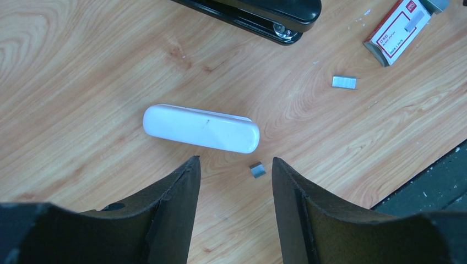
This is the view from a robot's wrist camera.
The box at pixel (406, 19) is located twenty-five centimetres from the end effector's fingertips.
